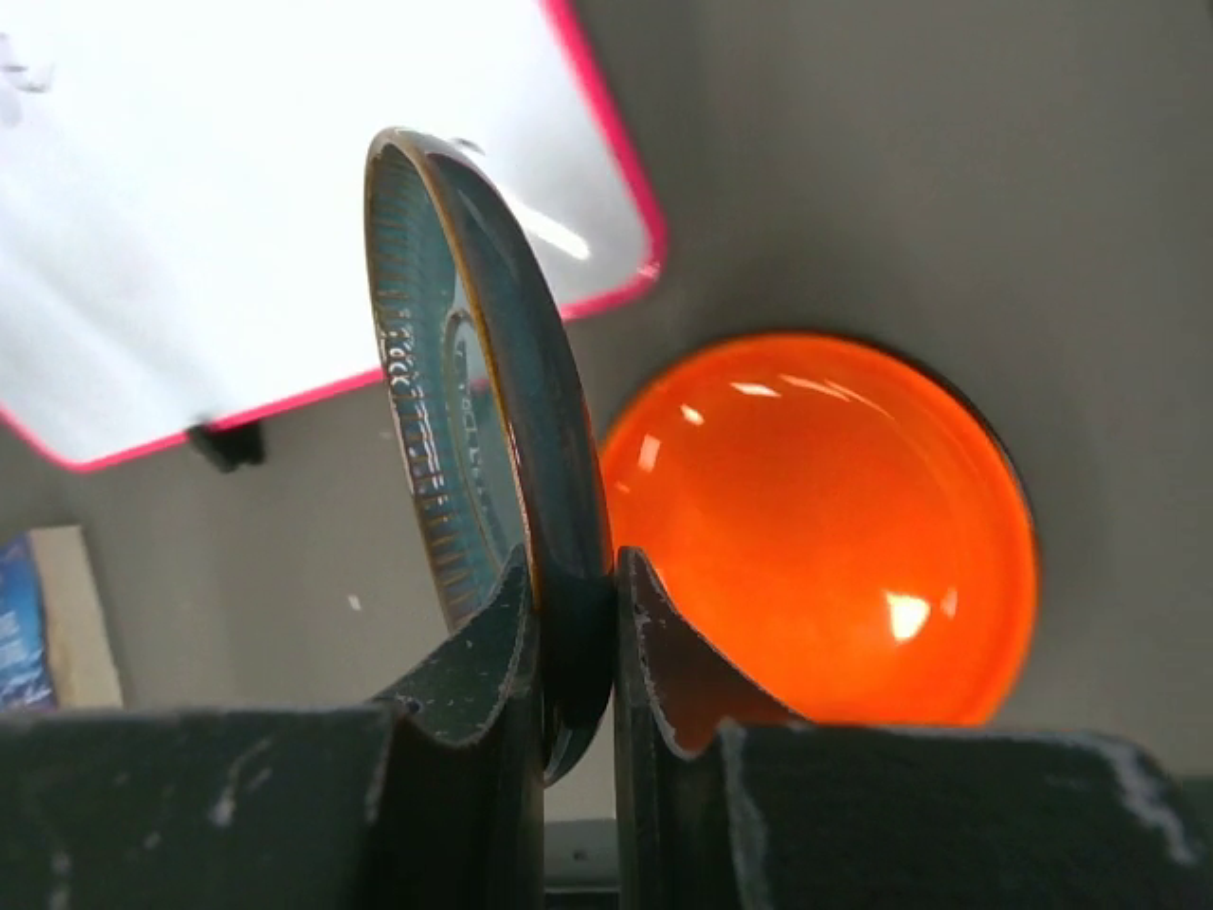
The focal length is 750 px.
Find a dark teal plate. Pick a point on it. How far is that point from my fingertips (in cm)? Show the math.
Where the fingertips would meet: pixel (587, 562), depth ≈ 14.9 cm
Dark teal plate: pixel (489, 327), depth ≈ 10.6 cm
Ahead = object depth - fingertip depth = 10.6 - 14.9 = -4.3 cm
Right of the fingertips ≈ -1.3 cm
Down from the fingertips ≈ -3.9 cm
Total distance = sqrt(ahead^2 + right^2 + down^2) = sqrt((-4.3)^2 + (-1.3)^2 + (-3.9)^2) = 5.9 cm
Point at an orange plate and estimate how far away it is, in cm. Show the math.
Pixel: (827, 512)
Edges: (672, 369), (1010, 685)
Size in the image = sqrt((1010 - 672)^2 + (685 - 369)^2) = 463 px
Physical size ≈ 14.6 cm
Distance from the camera = focal length * physical size / size in the image = 750 * 14.6 / 463 = 23.7 cm
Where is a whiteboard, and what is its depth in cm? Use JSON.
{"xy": [182, 143], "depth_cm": 27.6}
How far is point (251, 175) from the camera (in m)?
0.28
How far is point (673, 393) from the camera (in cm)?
26.6
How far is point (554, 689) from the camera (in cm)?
10.9
